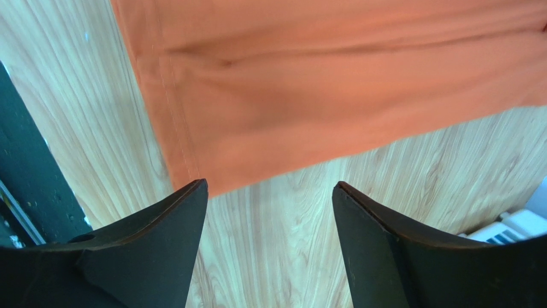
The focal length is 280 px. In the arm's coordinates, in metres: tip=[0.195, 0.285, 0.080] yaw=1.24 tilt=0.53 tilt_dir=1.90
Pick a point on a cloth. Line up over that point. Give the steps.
Cloth: at (287, 84)
Going straight down, the gripper lands at: (236, 139)
Gap right in the image ≈ 0.040 m
Gap up in the image ≈ 0.033 m
Image right, in the arm's axes = (cos(yaw), sin(yaw)) = (cos(1.24), sin(1.24)) = (0.325, 0.946)
Image up, in the arm's axes = (-sin(yaw), cos(yaw)) = (-0.946, 0.325)
Move = gap right × image right + gap up × image up = 0.040 × (0.325, 0.946) + 0.033 × (-0.946, 0.325) = (-0.018, 0.049) m
Target = tip + move = (0.195, 0.285) + (-0.018, 0.049) = (0.177, 0.334) m
Length of the move = √((-0.018)² + 0.049²) = 0.052 m
Lined up to begin with (within 0.02 m)? 0.052 ≥ 0.02, so no
